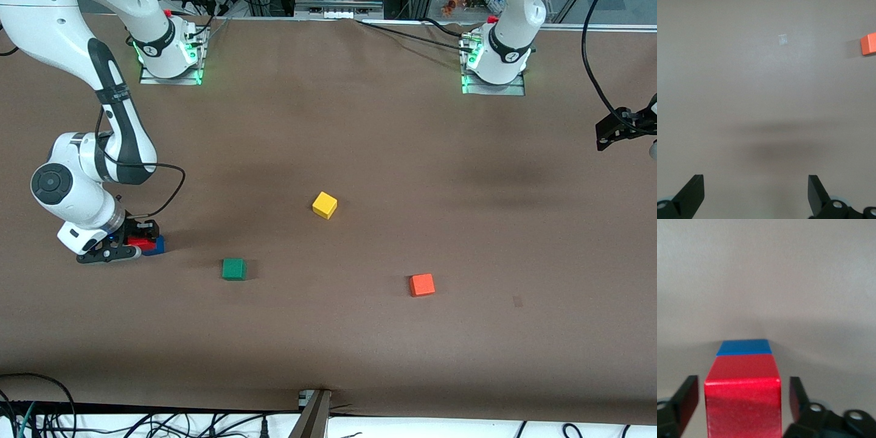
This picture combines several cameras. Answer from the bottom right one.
Input: How far is the blue cube near [744, 348] displaced vertically from the end effector's aim, in the end effector frame?
A. up 22 mm B. down 22 mm
Output: A.
Input: Ignoring left-right and up-down, how far ahead of the fingers along the tool axis is the blue cube near [744, 348]?
A. 51 mm B. 31 mm
Output: B.
Input: How far is the red block near [742, 392] from the end effector fingertips?
A. 84 mm B. 36 mm C. 55 mm D. 24 mm
Output: B.
